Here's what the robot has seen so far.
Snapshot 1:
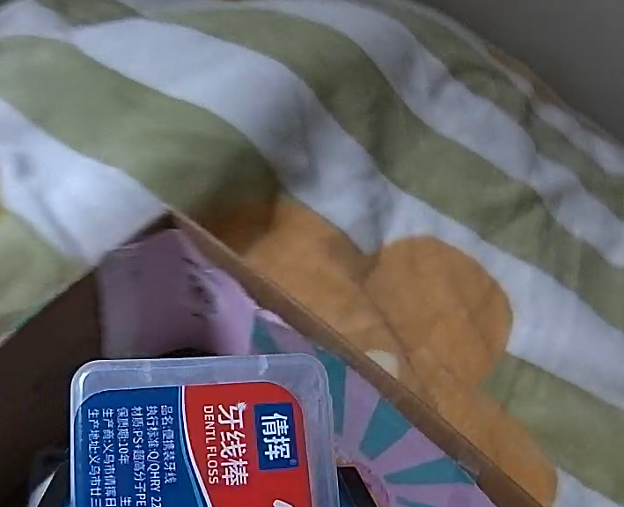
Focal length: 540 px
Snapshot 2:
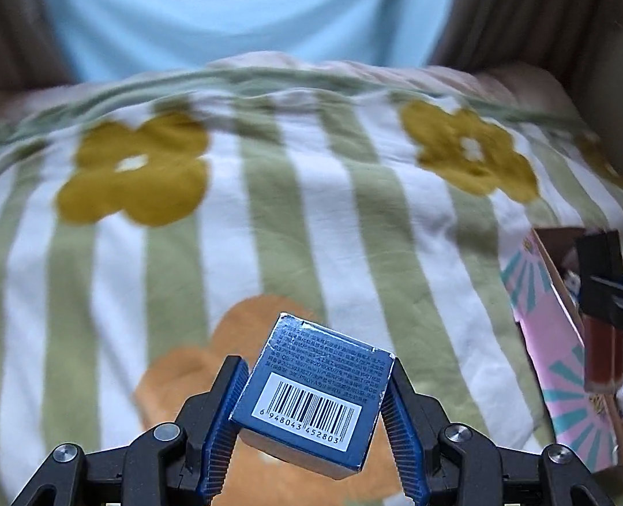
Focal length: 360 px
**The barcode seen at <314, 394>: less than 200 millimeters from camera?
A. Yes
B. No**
A.

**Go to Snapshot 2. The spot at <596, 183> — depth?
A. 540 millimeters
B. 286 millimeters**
A.

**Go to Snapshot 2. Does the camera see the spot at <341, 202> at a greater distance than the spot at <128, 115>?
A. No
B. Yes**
A.

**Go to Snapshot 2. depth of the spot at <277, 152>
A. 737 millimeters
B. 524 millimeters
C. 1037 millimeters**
B.

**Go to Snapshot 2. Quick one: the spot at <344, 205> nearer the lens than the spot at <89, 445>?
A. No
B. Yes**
A.

